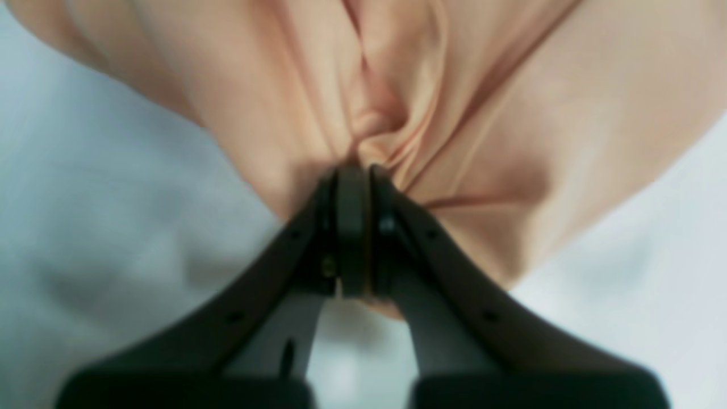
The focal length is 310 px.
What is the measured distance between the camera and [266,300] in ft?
0.203

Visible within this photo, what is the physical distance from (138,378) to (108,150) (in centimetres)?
13.5

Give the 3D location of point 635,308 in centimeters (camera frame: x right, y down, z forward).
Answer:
(13.5, 5.2, 15.3)

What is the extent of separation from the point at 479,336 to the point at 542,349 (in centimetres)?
1.0

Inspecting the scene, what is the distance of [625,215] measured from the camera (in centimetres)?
15.2

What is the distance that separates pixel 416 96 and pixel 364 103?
2.0cm

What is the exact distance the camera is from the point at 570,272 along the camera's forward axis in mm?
154

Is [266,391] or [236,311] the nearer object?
[266,391]

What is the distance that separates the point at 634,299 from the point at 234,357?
0.616ft

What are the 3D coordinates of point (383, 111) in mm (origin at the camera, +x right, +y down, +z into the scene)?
(7, -35, 118)

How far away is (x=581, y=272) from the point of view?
0.505 ft

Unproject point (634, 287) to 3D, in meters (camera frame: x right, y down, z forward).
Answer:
(0.134, 0.041, 0.153)

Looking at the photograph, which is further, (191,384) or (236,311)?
(236,311)

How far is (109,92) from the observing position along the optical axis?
0.132 m

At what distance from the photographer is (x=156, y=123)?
134mm

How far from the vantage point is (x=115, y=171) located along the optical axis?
0.444ft

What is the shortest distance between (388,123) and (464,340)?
0.083 metres

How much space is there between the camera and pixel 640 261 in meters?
0.153

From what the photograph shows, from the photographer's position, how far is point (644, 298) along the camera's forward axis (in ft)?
0.502
